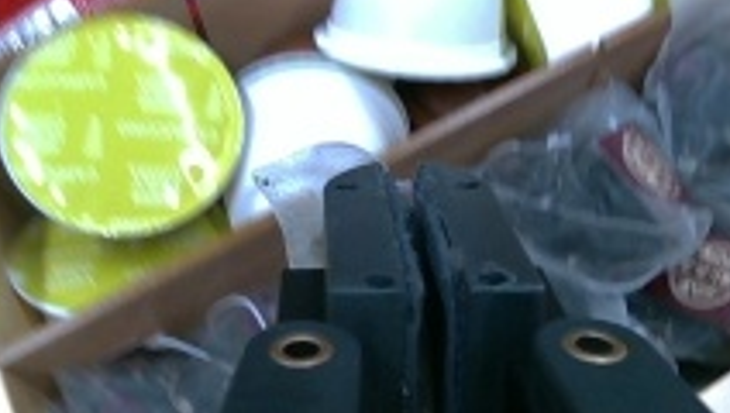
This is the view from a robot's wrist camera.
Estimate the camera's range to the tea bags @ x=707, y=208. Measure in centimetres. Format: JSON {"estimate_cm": 15.1}
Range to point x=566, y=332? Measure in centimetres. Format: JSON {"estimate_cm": 7.3}
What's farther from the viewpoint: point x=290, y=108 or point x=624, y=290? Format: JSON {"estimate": "point x=290, y=108"}
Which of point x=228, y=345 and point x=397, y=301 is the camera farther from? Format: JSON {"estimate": "point x=228, y=345"}
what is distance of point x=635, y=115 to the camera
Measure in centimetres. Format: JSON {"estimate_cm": 16.1}
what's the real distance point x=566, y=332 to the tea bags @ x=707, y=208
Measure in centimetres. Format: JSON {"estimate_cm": 9.3}
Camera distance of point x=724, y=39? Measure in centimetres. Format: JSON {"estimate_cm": 16.4}
